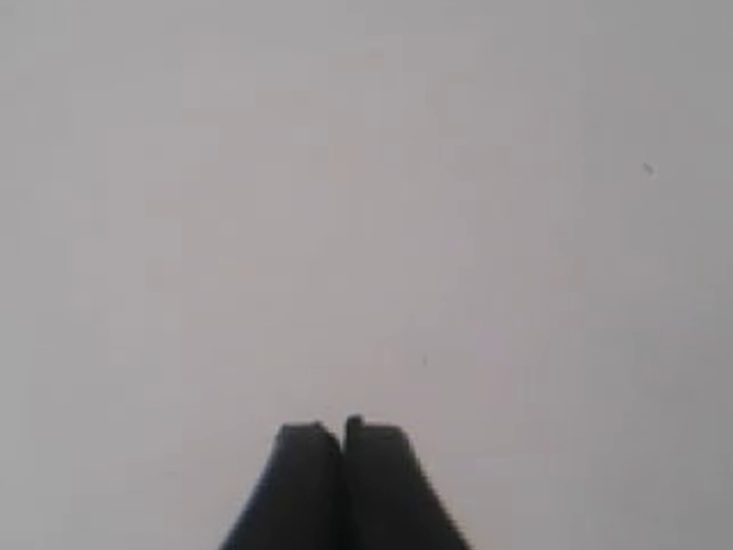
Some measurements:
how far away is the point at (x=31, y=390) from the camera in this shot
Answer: Around 15.0 in
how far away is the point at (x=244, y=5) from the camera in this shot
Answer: Around 23.2 in
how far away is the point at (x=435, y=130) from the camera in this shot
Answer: Around 18.3 in
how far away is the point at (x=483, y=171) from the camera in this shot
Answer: Around 17.2 in
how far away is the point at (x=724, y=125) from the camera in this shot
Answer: Around 17.1 in
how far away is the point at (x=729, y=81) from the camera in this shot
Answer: Around 17.9 in
